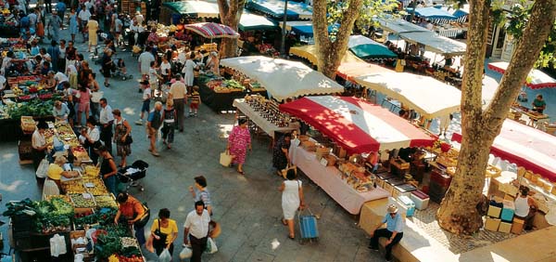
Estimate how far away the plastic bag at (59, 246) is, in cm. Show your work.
Edges: (57, 233), (57, 257)
Physical size ~ 34.3 cm
Apparent size = 257 - 233 = 24 px
Focal length ~ 520 px
Depth = focal length * physical size / apparent size = 520 * 34.3 / 24 = 743.2 cm
